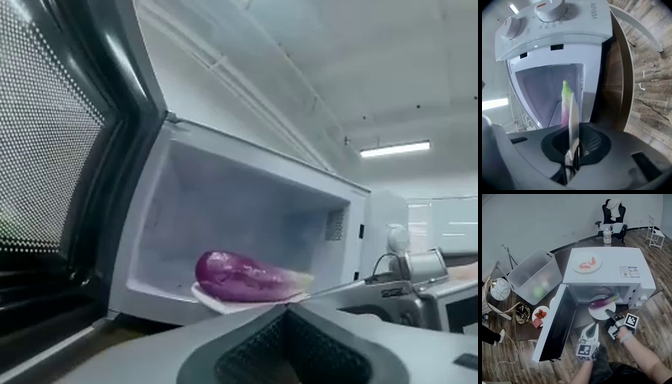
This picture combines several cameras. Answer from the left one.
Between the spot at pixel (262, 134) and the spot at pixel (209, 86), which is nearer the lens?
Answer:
The spot at pixel (209, 86).
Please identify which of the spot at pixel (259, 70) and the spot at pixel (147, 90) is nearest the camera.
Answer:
The spot at pixel (147, 90).
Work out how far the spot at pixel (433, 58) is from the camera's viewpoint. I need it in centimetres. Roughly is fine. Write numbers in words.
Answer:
One hundred forty-nine centimetres.
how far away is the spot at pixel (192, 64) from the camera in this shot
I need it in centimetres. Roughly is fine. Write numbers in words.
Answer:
Two hundred forty-three centimetres.
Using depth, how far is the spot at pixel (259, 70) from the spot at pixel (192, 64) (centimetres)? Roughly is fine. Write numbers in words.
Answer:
Ninety-six centimetres.
